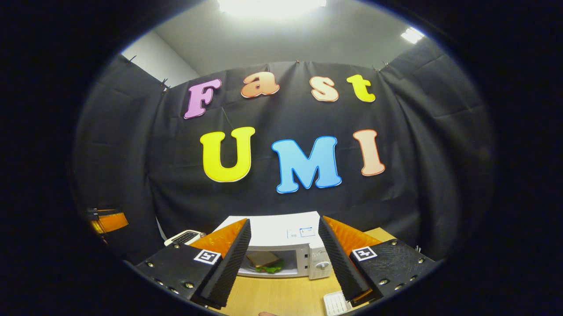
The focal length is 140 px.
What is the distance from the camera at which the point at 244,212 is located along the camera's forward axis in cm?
68.1

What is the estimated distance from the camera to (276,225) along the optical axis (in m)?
0.479

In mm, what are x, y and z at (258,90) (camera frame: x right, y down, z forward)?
(-138, -477, 727)

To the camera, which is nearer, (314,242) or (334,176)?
(314,242)

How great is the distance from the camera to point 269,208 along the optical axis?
692mm

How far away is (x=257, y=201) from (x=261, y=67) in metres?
0.970

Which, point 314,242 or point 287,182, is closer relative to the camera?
point 314,242

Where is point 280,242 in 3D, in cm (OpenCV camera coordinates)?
(-0.4, 27.1, 35.1)

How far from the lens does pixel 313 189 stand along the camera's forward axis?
0.706m

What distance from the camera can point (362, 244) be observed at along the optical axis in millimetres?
76

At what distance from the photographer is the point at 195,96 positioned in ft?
2.357

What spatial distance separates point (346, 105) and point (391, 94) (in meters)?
0.466

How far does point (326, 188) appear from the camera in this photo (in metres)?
0.704

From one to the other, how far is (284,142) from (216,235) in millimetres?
645

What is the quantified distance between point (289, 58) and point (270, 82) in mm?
1417

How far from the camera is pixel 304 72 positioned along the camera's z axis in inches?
29.75

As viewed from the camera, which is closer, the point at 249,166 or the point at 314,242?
the point at 314,242

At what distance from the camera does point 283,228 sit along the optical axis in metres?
0.447

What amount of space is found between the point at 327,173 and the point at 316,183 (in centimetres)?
8.4

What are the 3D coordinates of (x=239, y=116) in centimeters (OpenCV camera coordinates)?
(-23.9, -28.3, 71.6)

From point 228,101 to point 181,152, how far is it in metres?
0.446
